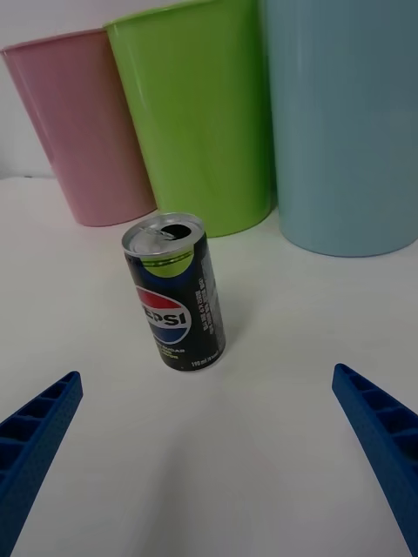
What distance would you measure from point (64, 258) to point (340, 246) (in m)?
0.322

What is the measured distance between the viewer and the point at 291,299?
295 mm

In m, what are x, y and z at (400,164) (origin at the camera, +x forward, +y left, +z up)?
(0.278, -0.160, 0.096)

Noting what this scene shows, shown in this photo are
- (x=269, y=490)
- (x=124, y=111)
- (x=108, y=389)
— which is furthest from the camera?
(x=124, y=111)

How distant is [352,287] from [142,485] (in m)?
0.221

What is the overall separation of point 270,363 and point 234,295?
0.085 m

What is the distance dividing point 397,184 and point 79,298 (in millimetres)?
315

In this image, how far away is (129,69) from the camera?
1.041 feet

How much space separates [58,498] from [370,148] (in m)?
0.324

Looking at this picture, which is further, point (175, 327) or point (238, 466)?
point (175, 327)

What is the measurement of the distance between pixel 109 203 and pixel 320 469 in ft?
1.303

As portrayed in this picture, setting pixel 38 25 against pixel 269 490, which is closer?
pixel 269 490

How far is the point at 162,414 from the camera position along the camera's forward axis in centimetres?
22.5

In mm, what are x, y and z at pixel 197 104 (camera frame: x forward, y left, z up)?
(317, 8, 164)

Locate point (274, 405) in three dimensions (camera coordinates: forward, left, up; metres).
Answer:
(0.217, -0.044, -0.079)

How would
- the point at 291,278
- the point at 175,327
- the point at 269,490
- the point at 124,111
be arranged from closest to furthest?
the point at 269,490, the point at 175,327, the point at 291,278, the point at 124,111

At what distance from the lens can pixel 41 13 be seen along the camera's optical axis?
0.503 metres

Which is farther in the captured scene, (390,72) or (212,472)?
(390,72)

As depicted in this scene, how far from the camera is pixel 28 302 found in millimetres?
360

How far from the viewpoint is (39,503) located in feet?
0.628

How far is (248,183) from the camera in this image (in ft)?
1.237

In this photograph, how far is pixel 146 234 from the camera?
213 millimetres

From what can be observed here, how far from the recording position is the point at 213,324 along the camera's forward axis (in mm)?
235
